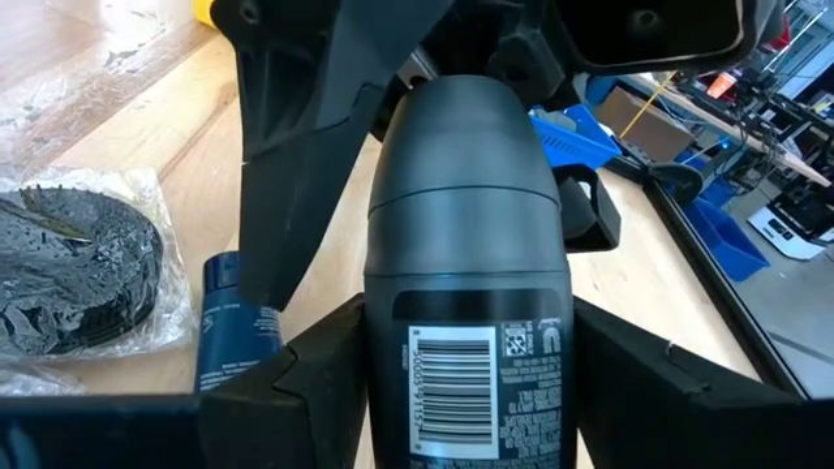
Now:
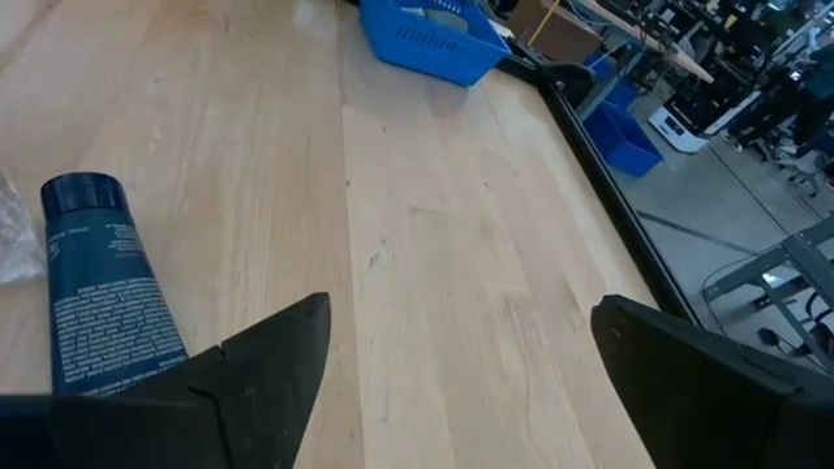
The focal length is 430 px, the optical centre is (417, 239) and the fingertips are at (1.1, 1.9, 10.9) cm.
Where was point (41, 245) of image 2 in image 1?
[195, 317]
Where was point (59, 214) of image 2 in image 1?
[216, 288]
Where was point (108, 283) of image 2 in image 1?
[248, 361]
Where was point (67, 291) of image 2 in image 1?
[213, 365]
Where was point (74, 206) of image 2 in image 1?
[229, 282]
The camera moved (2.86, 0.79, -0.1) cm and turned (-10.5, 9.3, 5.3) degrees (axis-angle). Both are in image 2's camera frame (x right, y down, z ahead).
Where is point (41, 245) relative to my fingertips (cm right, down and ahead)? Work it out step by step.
In image 1: (195, 317)
Lens distortion: small
With the camera's turn undone = (195, 317) rotated by (10.5, -9.3, -5.3) degrees = (109, 266)
Shift in x = 109 - 41 = 68 px
Pixels from centre = 109 - 417 = -308 px
Depth = (focal length · move right - pixels from centre · move ahead) / shift = (430 · 2.86 - (-308) · (-0.1)) / 68 = (1229.8 - 30.8) / 68 = 1199 / 68 = 17.6 cm
Right of the camera ≈ -15.6 cm
Down from the camera ≈ 0.3 cm
From the fingertips = (right, down, depth) - fingertips = (-15.6, 0.3, 17.6) - (1.1, 1.9, 10.9) = (-16.7, -1.6, 6.7) cm
Would the fingertips close on that exact spot? no
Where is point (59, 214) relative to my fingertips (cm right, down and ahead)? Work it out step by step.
In image 1: (216, 288)
Lens distortion: small
With the camera's turn undone = (216, 288) rotated by (10.5, -9.3, -5.3) degrees = (128, 233)
Shift in x = 128 - 59 = 69 px
Pixels from centre = 128 - 417 = -289 px
Depth = (focal length · move right - pixels from centre · move ahead) / shift = (430 · 2.86 - (-289) · (-0.1)) / 69 = (1229.8 - 28.9) / 69 = 1200.9 / 69 = 17.4 cm
Right of the camera ≈ -14.7 cm
Down from the camera ≈ -1.0 cm
From the fingertips = (right, down, depth) - fingertips = (-14.7, -1.0, 17.4) - (1.1, 1.9, 10.9) = (-15.8, -2.9, 6.5) cm
Would the fingertips close on that exact spot? no
